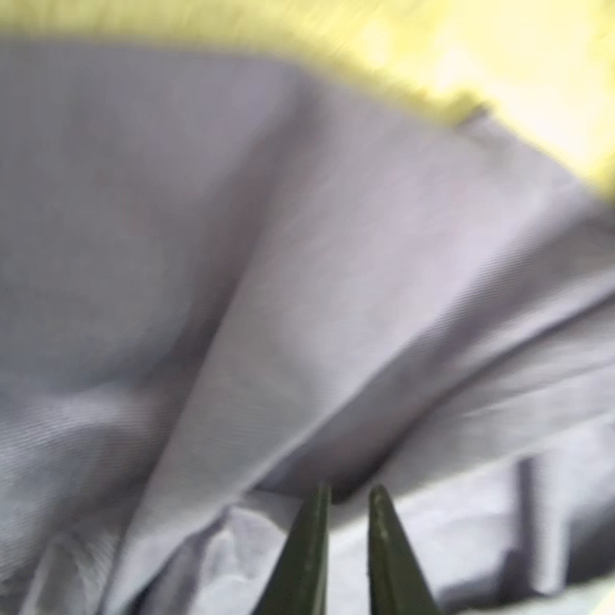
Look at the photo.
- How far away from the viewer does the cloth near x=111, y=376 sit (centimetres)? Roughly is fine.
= 12
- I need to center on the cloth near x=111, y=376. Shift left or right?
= left
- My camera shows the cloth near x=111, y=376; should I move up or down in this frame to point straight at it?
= up
